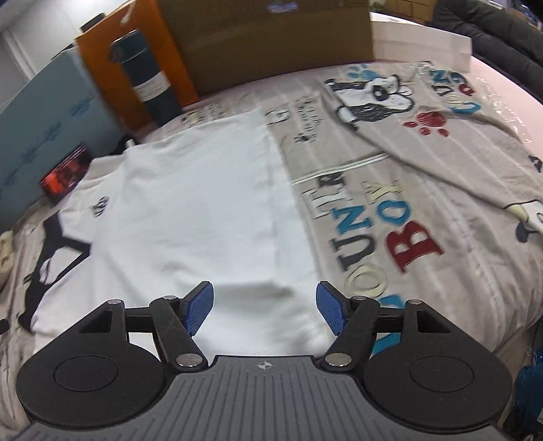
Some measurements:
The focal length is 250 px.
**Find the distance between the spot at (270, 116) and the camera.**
It's about 365 mm away.

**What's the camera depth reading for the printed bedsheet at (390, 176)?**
I'd estimate 253 mm.

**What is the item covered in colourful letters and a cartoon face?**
A printed bedsheet.

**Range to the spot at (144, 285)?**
246 mm.

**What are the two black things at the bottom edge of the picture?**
They are the fingers of your gripper.

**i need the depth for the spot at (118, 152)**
It's 453 mm away.

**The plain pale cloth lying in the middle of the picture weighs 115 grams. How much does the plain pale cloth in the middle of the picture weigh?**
The plain pale cloth weighs 115 grams.

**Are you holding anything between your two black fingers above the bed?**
No, nothing is held.

